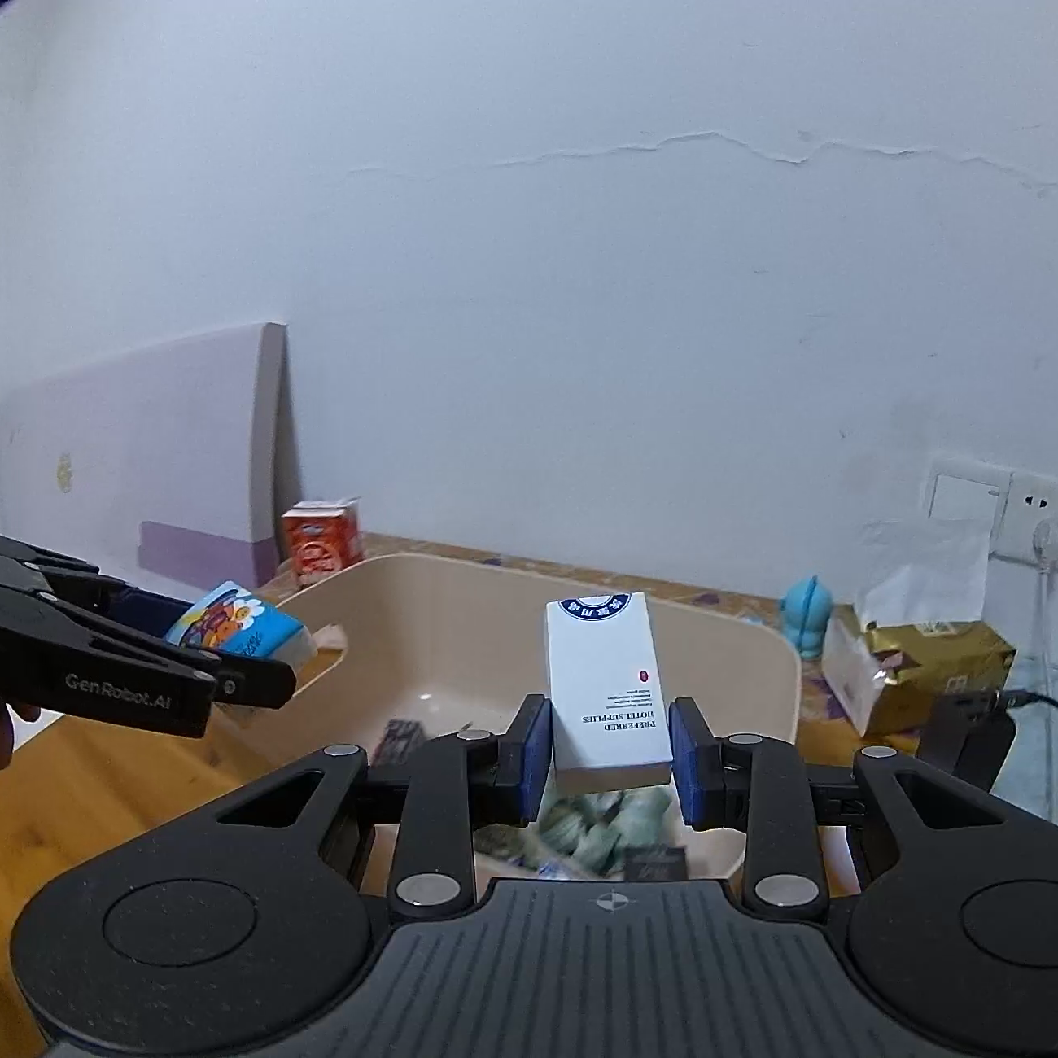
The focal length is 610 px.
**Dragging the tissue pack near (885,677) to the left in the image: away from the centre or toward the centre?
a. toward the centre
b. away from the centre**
a.

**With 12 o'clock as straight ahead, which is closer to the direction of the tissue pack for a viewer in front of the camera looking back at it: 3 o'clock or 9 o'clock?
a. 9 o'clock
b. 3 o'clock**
a.

